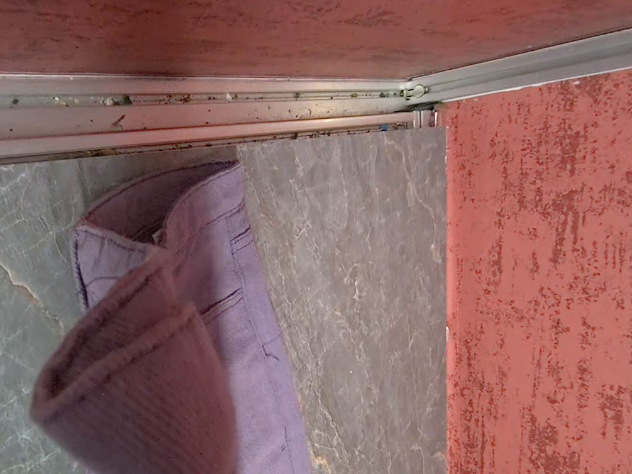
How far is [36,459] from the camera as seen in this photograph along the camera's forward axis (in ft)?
0.73

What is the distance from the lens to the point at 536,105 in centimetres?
57.3

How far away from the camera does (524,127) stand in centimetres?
58.4

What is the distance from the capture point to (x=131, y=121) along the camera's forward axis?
1.011 feet

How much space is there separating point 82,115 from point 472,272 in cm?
53.6

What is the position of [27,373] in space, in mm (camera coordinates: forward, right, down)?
(217, -171, 77)

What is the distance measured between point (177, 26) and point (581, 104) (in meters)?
0.48

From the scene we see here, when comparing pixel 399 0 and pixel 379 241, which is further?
pixel 379 241

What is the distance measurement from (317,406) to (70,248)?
0.30 metres

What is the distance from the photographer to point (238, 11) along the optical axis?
0.689 feet

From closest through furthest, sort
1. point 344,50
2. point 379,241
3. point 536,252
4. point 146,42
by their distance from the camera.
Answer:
1. point 146,42
2. point 344,50
3. point 379,241
4. point 536,252

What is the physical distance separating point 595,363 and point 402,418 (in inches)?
8.53

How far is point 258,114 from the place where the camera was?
0.41 m

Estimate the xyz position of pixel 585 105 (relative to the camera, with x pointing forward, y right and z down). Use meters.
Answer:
(0.547, 0.270, -0.130)

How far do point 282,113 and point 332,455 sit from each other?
0.34 meters

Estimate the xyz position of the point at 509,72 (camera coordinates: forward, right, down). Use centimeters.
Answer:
(56.2, 20.5, -17.3)

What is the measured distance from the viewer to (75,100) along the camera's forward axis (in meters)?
0.28

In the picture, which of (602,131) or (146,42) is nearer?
(146,42)

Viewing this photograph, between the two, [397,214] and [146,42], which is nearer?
[146,42]

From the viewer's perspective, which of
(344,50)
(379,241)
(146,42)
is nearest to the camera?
(146,42)

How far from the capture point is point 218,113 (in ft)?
1.24

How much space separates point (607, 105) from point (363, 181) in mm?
261

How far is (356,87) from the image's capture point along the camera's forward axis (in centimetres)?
54.3
